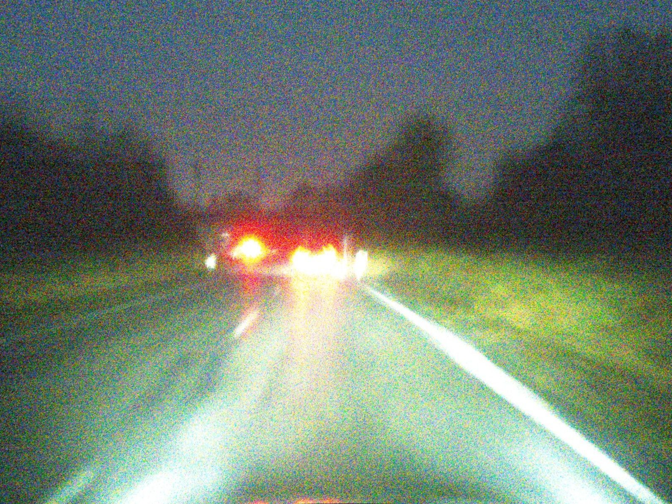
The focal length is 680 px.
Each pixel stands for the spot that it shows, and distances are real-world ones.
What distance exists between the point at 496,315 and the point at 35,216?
54.4 ft

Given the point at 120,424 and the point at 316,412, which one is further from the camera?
the point at 316,412

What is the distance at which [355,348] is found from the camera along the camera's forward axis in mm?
10427

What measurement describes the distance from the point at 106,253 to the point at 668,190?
26515mm

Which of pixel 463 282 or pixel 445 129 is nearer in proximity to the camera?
pixel 463 282

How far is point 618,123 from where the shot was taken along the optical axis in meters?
18.4

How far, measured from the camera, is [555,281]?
20.0 metres

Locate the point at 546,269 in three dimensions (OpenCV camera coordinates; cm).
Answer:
(691, 55, 2219)

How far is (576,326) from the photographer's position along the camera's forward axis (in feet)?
47.5

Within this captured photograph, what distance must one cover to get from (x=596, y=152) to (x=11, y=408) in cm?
1674

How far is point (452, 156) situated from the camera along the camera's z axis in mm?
48095

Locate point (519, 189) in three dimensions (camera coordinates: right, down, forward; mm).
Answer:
(8049, -2626, 29595)

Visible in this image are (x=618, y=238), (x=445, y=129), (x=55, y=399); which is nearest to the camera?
(x=55, y=399)

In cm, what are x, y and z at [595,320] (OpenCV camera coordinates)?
(555, 140, 1441)

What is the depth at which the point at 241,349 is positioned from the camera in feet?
34.1

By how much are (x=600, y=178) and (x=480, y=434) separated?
1601 centimetres

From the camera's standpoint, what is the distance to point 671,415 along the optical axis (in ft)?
22.1

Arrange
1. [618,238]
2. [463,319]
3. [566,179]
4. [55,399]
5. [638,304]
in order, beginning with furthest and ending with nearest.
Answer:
[566,179] > [618,238] > [463,319] > [638,304] > [55,399]

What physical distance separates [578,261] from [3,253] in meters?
18.1

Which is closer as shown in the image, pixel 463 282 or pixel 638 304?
pixel 638 304

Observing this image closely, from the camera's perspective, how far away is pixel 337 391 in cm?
733

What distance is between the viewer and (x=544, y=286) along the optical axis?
2052 cm

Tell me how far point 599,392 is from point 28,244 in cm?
2137
